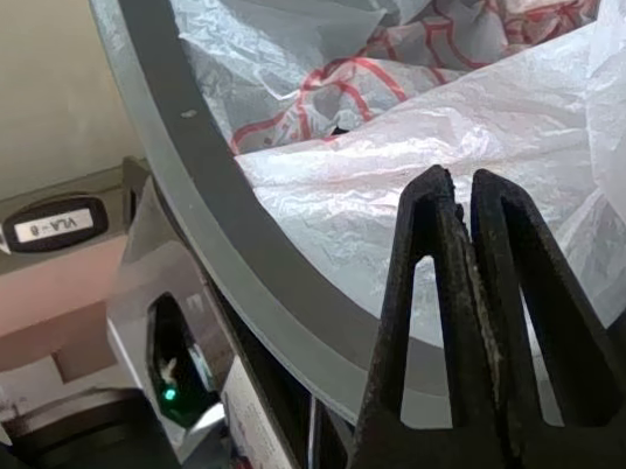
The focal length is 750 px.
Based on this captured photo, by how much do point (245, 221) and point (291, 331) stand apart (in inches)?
1.59

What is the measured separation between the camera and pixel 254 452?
451 millimetres

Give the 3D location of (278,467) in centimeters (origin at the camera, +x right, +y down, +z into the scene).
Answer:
(-1.8, 12.5, 41.3)

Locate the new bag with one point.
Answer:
[500, 139]

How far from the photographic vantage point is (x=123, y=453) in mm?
470

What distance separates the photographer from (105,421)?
0.472m

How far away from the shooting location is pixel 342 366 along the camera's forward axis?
198mm

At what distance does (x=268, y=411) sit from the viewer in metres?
0.406

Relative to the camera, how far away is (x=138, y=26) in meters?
0.261

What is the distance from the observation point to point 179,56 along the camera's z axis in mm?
264

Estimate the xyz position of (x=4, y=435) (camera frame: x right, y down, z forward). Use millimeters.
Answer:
(-168, 110, 438)

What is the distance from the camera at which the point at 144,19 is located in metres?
0.261
